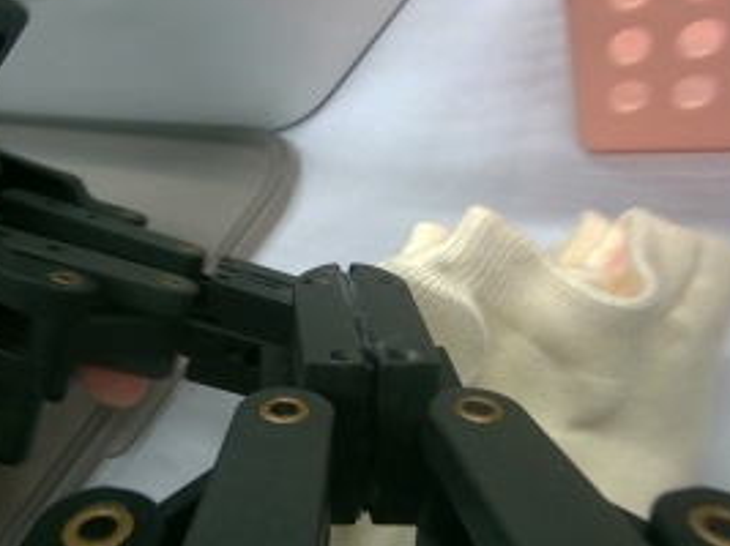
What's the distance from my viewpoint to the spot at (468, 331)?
Approx. 0.106 m.
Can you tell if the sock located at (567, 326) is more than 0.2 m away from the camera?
No.
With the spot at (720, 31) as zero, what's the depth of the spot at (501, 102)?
Approx. 0.074 m.
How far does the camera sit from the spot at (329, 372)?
Approx. 0.078 m.
